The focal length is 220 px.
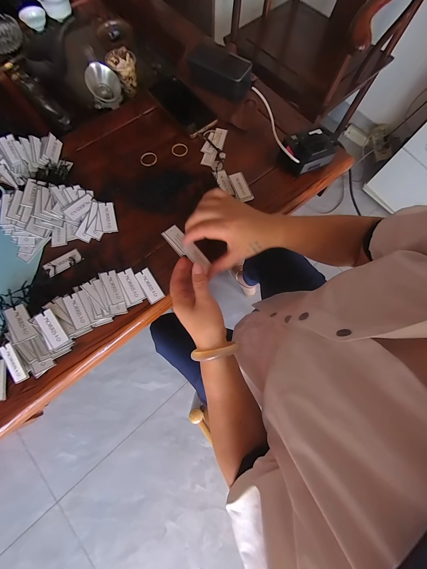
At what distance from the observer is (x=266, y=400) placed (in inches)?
9.98

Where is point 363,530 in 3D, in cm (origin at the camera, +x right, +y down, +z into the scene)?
(9.4, 15.3, 13.6)

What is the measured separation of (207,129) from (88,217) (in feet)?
1.01

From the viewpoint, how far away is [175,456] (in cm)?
96.5

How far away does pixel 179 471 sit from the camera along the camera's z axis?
948mm

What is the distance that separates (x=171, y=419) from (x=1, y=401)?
0.82 m

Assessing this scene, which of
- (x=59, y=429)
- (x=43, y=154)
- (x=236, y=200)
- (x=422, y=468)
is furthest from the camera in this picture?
(x=59, y=429)

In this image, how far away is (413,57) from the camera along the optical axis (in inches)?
40.11

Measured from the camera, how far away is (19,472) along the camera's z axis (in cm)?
103.4

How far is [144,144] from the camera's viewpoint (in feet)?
1.50

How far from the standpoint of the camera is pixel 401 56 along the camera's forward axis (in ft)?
3.33

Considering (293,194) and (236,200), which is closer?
(236,200)

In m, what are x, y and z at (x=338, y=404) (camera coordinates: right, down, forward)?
(0.103, 0.099, 0.179)

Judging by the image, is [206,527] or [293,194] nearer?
[293,194]

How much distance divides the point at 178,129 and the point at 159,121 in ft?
0.15

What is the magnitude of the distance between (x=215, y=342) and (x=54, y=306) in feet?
0.84

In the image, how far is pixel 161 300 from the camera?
0.36 metres

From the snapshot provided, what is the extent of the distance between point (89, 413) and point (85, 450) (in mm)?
148

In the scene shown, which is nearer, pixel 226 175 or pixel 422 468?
pixel 422 468

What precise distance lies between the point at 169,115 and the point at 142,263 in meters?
0.34

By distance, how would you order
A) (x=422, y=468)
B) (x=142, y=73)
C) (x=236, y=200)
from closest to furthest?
(x=422, y=468) < (x=236, y=200) < (x=142, y=73)

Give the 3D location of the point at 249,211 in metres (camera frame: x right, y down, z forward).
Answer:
(0.051, -0.104, 0.310)

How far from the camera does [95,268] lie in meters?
0.37
